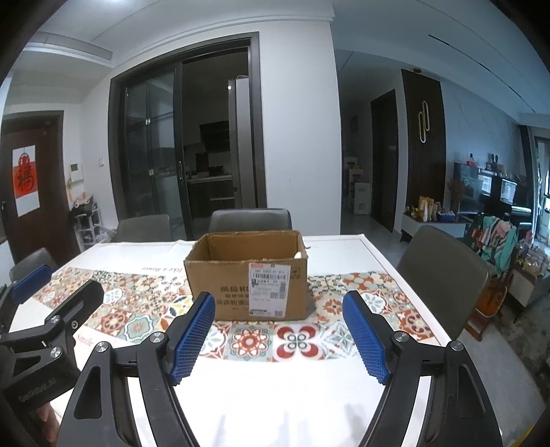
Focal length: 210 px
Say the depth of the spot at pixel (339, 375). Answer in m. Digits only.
0.28
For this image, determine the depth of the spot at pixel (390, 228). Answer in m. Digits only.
2.84
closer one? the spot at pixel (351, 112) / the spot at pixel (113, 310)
spot at pixel (113, 310)
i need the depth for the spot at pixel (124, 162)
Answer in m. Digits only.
1.60
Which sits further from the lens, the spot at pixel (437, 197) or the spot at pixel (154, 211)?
spot at pixel (437, 197)
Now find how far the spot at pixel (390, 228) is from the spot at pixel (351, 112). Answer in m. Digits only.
2.28
